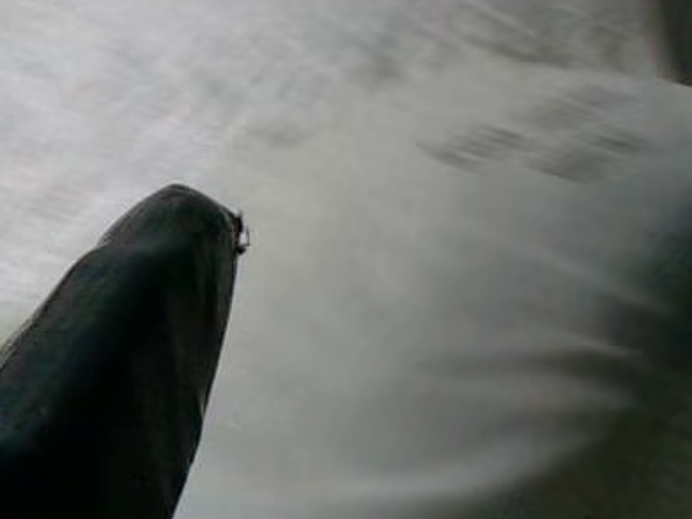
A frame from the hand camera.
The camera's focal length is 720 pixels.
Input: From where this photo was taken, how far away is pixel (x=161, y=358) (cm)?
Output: 7.6 centimetres
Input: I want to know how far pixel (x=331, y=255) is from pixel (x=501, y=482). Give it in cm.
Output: 12.7 centimetres
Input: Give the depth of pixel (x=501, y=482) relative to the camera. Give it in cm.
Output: 28.6 centimetres
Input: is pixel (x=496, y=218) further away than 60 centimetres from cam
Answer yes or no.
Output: no
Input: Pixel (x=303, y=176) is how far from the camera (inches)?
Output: 15.9 inches
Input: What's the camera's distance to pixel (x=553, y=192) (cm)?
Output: 38.4 centimetres
